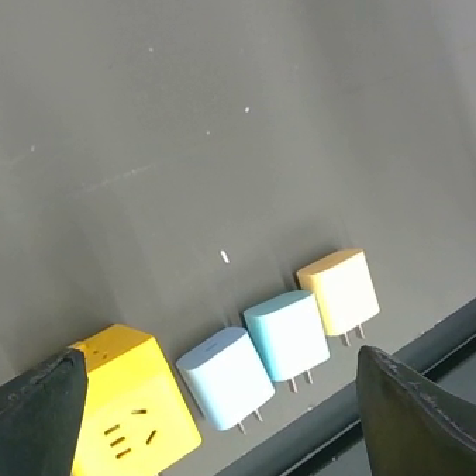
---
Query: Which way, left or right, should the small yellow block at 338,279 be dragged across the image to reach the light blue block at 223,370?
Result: Left.
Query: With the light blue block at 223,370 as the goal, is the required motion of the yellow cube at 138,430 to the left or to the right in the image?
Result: Right.
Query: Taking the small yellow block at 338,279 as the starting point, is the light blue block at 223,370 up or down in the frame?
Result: Down.
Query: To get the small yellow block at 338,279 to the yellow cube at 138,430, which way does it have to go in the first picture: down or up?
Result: Down.
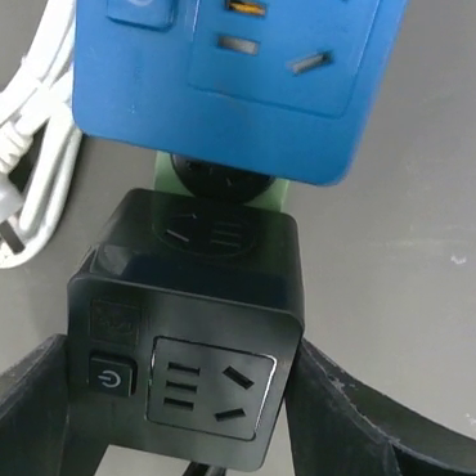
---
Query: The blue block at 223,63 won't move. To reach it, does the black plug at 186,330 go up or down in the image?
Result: Up.
